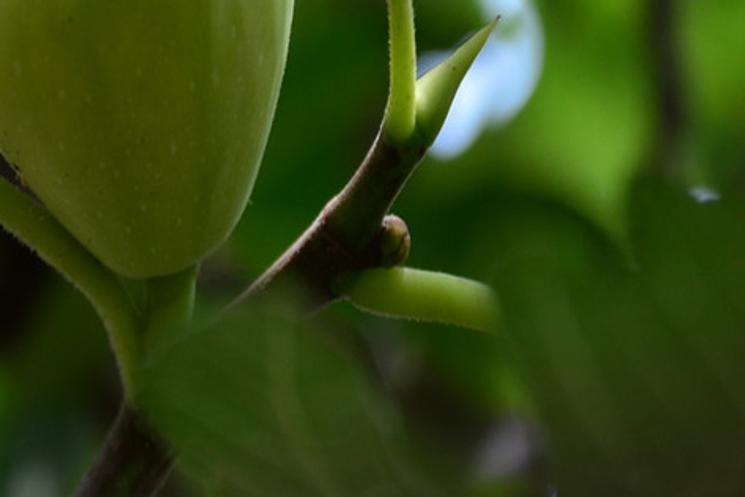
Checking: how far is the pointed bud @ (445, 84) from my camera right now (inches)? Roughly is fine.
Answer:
~11in
